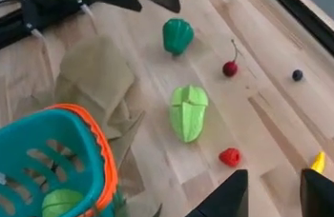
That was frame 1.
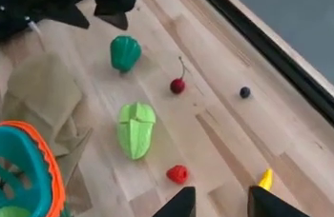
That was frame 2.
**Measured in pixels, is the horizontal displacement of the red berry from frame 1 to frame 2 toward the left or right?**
left

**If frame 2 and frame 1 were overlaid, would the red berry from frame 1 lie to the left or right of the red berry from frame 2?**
right

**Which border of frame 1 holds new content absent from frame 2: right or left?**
left

